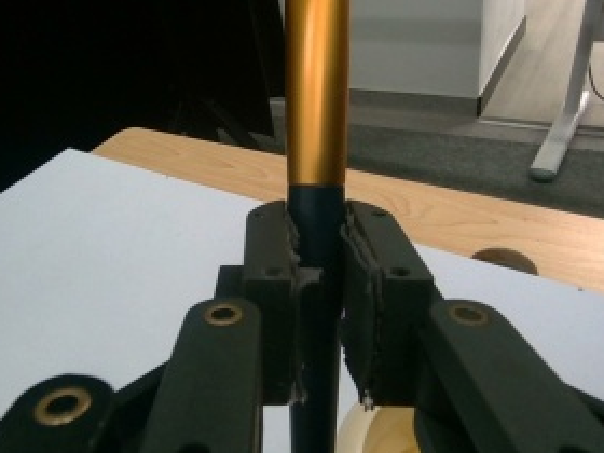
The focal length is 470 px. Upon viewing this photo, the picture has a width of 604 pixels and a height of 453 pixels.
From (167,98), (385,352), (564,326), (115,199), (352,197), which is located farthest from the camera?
(167,98)

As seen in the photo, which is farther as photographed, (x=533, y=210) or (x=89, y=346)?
(x=533, y=210)

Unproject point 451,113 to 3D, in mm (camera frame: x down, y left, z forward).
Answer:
(-407, -534, 1712)

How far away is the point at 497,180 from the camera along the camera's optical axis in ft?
4.662

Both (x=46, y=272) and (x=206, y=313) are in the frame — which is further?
(x=46, y=272)

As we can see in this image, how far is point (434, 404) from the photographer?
0.075m

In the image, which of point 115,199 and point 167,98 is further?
point 167,98

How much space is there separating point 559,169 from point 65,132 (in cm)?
139.0

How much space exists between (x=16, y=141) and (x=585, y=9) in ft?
5.125

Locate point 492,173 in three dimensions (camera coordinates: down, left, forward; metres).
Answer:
(-0.160, -0.572, 1.447)

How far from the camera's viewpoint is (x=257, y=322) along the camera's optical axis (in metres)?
0.069

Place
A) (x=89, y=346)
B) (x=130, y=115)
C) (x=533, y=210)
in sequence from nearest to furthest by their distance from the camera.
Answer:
(x=89, y=346) < (x=533, y=210) < (x=130, y=115)

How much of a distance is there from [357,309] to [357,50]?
1.791 metres

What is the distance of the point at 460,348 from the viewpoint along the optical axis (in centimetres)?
6.5

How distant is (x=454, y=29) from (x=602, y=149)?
1.919ft

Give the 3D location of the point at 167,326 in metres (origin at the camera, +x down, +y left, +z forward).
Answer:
(0.076, 0.102, 0.350)

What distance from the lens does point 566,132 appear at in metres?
1.470

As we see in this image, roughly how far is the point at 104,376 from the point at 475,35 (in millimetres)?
1565

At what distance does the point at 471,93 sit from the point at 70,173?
1454 mm

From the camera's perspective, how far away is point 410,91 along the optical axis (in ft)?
5.735

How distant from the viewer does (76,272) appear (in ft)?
1.362

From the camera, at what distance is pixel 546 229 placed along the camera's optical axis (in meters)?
0.391

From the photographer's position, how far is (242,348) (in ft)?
0.208
